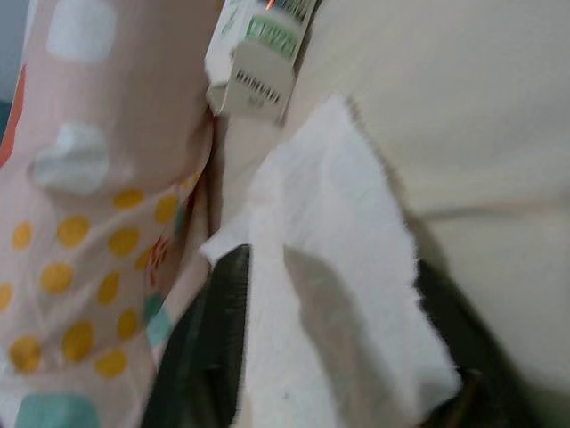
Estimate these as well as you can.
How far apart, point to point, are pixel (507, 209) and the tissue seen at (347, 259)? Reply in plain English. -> It comes to 4.7 centimetres.
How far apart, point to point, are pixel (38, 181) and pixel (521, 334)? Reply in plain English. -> It comes to 20.1 centimetres.
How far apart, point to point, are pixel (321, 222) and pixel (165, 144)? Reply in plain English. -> It comes to 12.2 centimetres.
